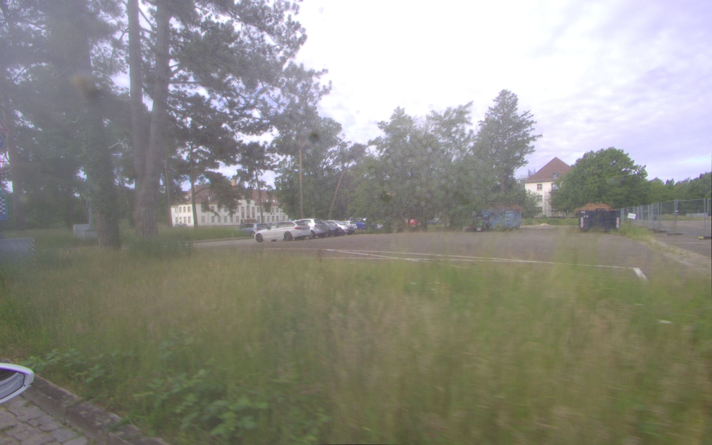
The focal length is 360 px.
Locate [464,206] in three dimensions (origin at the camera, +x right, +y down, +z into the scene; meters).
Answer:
(8.36, -1.67, 28.13)

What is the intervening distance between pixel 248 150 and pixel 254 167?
6.66 feet

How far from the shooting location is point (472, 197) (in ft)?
102

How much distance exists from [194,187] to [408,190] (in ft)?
88.7

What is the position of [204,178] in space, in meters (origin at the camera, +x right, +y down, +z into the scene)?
(-16.94, -5.44, 40.64)

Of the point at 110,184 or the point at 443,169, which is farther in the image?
the point at 443,169

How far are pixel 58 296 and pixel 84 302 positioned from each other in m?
0.72

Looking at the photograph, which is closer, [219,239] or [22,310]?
[22,310]

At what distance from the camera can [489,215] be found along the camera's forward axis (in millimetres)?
30103

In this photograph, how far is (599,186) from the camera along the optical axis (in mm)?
64423

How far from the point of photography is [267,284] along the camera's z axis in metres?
4.58

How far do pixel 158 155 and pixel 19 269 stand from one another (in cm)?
695

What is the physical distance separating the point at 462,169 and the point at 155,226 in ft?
75.4

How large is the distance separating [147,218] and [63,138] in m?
28.9

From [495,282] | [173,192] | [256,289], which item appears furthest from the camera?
[173,192]

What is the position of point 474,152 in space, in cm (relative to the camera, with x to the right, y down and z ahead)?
(999, -627, 3075)

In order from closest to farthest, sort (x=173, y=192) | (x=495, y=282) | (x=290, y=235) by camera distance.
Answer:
(x=495, y=282) < (x=290, y=235) < (x=173, y=192)

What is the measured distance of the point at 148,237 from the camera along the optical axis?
11513 millimetres

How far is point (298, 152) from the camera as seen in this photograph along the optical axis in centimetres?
1952

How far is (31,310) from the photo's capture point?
5157 millimetres

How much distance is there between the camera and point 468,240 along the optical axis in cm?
1935

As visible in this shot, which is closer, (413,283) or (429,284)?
(429,284)

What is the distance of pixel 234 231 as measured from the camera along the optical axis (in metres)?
37.1
